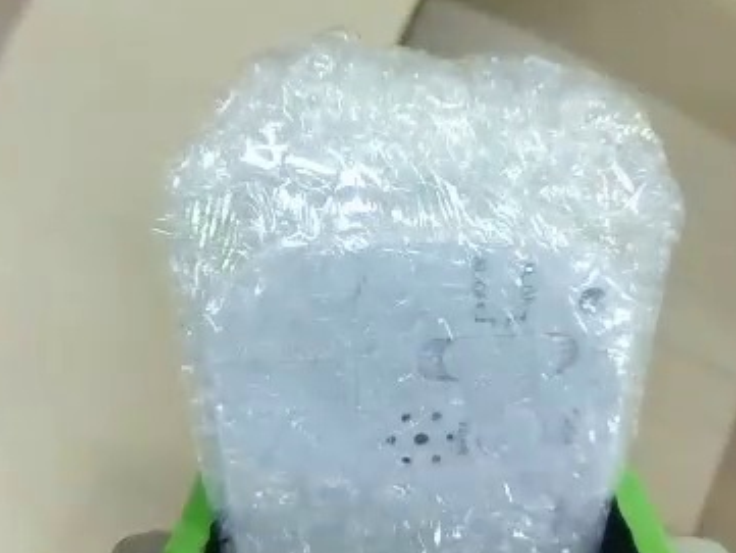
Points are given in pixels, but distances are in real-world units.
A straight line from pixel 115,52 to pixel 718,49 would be 262 millimeters long.
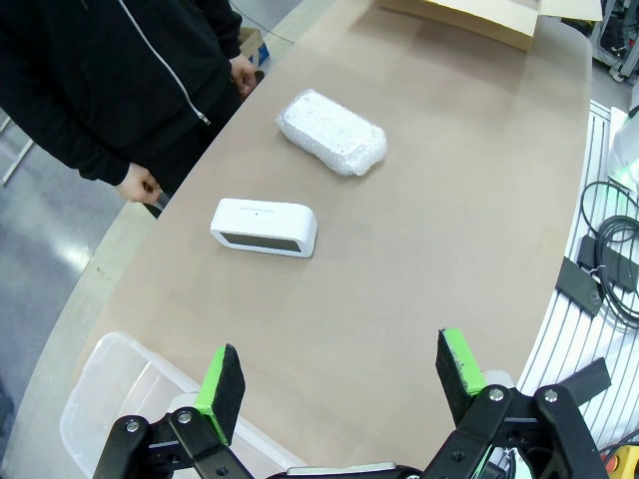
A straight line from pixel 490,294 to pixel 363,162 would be 254 millimeters long.
